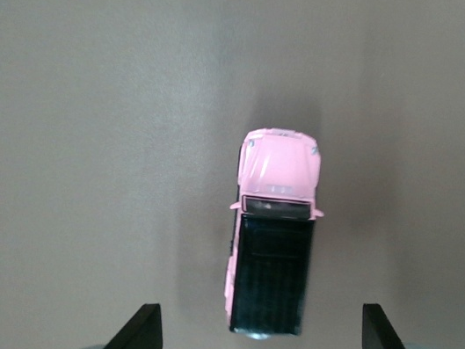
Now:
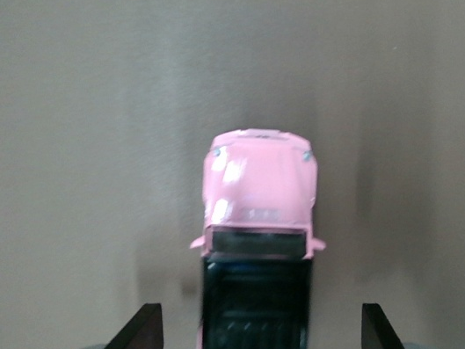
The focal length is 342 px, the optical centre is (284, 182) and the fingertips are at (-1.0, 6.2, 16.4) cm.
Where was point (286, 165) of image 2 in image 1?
[299, 156]
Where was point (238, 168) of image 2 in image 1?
[266, 156]
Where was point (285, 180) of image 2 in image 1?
[298, 167]
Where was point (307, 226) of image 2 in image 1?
[311, 200]
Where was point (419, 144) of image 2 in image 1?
[394, 146]
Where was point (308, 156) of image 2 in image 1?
[315, 151]
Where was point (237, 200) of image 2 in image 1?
[264, 179]
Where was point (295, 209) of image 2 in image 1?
[304, 188]
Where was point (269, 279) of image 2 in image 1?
[284, 232]
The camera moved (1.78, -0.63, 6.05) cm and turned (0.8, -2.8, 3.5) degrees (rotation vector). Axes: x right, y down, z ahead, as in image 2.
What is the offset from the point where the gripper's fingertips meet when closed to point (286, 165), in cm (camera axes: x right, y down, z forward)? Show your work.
Match in image 1: (299, 156)
Lens distortion: small
Without the rotation = (299, 156) rotated by (-0.8, 2.8, -3.5) degrees = (314, 159)
Shift in x = 314 - 286 = 28 px
Pixels from centre = 314 - 284 = 30 px
Depth = (focal length * move right - pixels from centre * move ahead) / shift = (342 * 1.78 - 30 * 6.05) / 28 = (608.76 - 181.5) / 28 = 427.26 / 28 = 15.3 cm
Right of the camera = (x - centre x) * depth / focal length = (286 - 284) * 15.3 / 342 = 0.1 cm
Down from the camera = (y - centre y) * depth / focal length = (165 - 182) * 15.3 / 342 = -0.8 cm
From the fingertips = (right, down, depth) - fingertips = (0.1, -0.8, 15.3) - (-1.0, 6.2, 16.4) = (1.1, -7.0, -1.1) cm
Would closing now pinch that exact spot? no
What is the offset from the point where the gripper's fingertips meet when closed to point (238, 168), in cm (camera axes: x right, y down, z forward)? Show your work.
Match in image 1: (266, 156)
Lens distortion: small
Without the rotation = (266, 156) rotated by (-0.8, 2.8, -3.5) degrees = (281, 161)
Shift in x = 281 - 238 = 43 px
Pixels from centre = 281 - 284 = -3 px
Depth = (focal length * move right - pixels from centre * move ahead) / shift = (342 * 1.78 - (-3) * 6.05) / 43 = (608.76 - (-18.15)) / 43 = 626.91 / 43 = 14.6 cm
Right of the camera = (x - centre x) * depth / focal length = (238 - 284) * 14.6 / 342 = -2.0 cm
Down from the camera = (y - centre y) * depth / focal length = (168 - 182) * 14.6 / 342 = -0.6 cm
From the fingertips = (right, down, depth) - fingertips = (-2.0, -0.6, 14.6) - (-1.0, 6.2, 16.4) = (-1.0, -6.8, -1.8) cm
Would closing now pinch that exact spot? no
